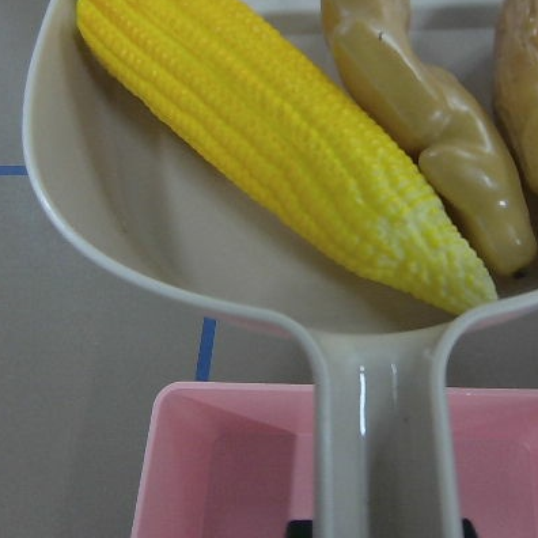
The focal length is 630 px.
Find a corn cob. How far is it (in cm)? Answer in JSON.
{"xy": [190, 49], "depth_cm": 19.6}
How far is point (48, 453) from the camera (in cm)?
45.3
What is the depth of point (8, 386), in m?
0.477
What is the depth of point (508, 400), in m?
0.371
